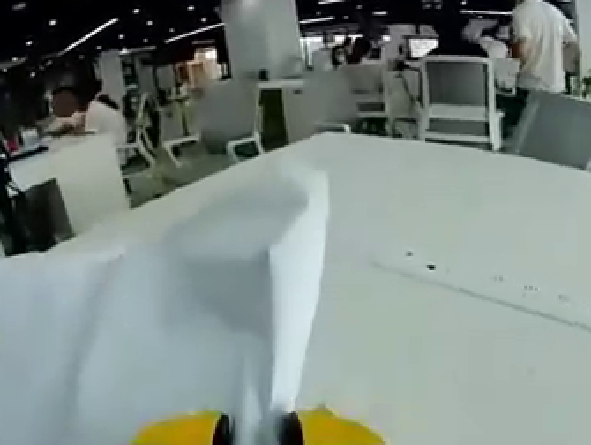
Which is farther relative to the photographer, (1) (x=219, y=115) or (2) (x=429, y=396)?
(1) (x=219, y=115)

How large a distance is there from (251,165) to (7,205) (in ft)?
1.919

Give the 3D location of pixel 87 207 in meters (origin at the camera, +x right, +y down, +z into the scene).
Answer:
(-1.138, -0.097, 1.816)

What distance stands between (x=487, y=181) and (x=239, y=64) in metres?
6.665

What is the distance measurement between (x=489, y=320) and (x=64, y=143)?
229.9cm

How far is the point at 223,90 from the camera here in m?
2.349

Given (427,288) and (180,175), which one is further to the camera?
(180,175)

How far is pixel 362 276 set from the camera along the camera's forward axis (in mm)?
380

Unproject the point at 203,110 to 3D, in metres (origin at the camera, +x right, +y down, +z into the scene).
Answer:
(-0.612, -0.774, 2.406)

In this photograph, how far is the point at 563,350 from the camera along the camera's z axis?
9.56 inches

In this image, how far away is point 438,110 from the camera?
6.593 feet

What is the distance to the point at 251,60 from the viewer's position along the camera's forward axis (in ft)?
20.847

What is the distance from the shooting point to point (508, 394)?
218 mm

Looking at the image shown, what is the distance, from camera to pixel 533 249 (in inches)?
15.45

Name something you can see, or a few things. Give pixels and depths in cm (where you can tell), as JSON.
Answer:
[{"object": "white strip", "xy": [512, 292], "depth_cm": 32.6}, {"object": "papers", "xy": [133, 348]}]

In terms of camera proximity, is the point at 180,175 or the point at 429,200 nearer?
the point at 429,200

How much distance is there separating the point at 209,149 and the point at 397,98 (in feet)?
6.008

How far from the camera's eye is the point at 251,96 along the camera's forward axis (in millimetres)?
2249
